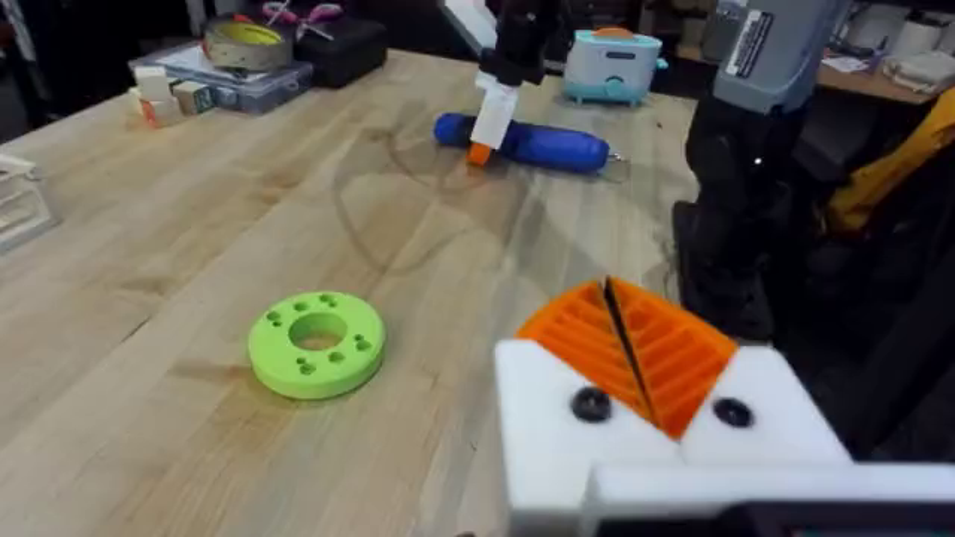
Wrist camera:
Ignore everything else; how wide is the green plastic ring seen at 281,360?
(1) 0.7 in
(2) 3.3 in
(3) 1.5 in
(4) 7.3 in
(2)
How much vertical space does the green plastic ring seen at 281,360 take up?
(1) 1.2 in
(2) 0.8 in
(2)
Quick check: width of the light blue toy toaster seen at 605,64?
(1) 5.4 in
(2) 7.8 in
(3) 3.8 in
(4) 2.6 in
(1)
